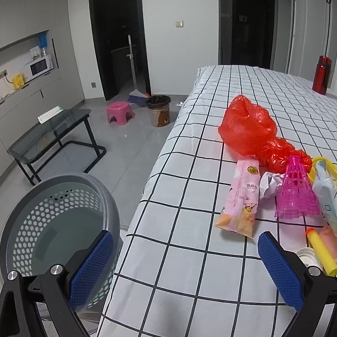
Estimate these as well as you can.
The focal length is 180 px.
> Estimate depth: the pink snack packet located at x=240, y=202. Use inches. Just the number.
7.0
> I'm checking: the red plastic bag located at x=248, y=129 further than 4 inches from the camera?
Yes.
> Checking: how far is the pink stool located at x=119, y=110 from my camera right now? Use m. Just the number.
1.890
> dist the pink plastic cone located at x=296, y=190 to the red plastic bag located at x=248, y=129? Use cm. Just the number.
10.0
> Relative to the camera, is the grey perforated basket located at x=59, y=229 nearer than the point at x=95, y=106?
Yes.
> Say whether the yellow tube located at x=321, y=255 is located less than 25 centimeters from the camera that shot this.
Yes.
